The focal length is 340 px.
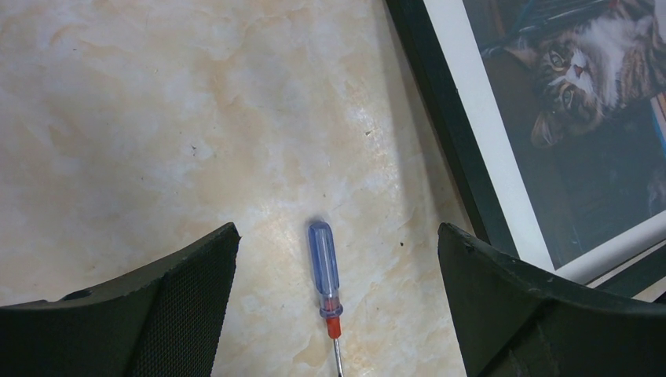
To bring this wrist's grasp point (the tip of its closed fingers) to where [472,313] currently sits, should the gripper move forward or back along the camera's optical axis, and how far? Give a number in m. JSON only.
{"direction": "back", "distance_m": 0.040}

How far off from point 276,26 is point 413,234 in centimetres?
21.3

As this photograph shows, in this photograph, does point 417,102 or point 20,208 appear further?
point 417,102

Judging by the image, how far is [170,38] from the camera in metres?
0.231

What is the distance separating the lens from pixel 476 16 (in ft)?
0.941

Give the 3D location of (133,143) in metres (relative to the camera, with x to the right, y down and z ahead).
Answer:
(-0.143, -0.031, 0.234)

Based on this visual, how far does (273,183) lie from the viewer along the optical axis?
270 millimetres

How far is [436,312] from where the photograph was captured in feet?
1.135

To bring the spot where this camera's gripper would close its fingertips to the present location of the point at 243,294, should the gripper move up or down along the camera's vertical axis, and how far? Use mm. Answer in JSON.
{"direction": "down", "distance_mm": 68}

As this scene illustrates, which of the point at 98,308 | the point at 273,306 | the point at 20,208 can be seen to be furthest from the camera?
the point at 273,306

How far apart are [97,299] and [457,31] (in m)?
0.302

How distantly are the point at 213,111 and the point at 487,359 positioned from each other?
22.8 cm

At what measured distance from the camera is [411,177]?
0.310 meters

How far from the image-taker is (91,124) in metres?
0.225

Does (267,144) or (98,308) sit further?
(267,144)

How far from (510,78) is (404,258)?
7.44 inches

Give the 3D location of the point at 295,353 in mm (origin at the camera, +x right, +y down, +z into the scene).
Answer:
(-39, 148, 303)

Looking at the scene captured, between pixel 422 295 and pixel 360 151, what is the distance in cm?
15.9

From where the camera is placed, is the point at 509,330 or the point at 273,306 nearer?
the point at 509,330

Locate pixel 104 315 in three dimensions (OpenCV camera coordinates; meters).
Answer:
(-0.045, 0.024, 0.064)

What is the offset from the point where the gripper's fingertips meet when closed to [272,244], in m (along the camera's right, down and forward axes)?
(-0.055, 0.027, 0.129)

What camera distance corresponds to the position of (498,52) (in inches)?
11.60

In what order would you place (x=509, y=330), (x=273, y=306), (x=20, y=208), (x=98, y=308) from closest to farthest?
(x=98, y=308) → (x=509, y=330) → (x=20, y=208) → (x=273, y=306)

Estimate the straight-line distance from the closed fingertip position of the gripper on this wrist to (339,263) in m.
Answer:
0.159

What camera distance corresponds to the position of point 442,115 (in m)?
0.276

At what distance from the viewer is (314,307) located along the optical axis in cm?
30.1

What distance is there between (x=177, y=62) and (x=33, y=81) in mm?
85
